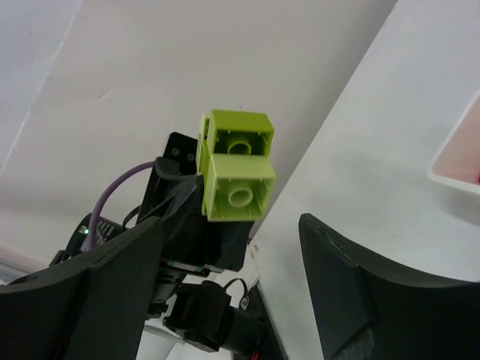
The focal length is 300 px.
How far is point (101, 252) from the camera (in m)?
0.096
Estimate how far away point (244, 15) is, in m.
0.641
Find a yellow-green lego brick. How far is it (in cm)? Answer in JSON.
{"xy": [241, 180], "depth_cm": 14.9}
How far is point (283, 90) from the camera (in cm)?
69.8
